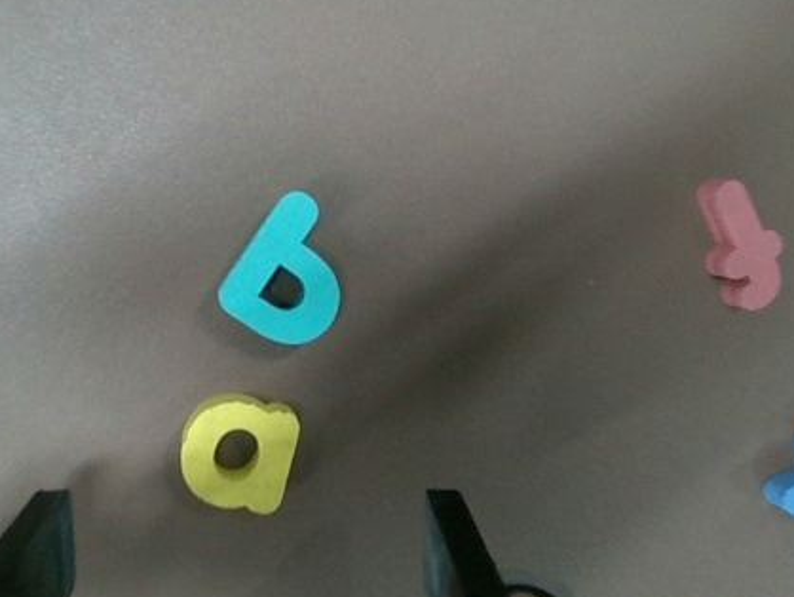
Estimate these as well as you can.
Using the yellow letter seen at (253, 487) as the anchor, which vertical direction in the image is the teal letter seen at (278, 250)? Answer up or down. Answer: up
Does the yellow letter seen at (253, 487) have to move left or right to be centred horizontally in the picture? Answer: right
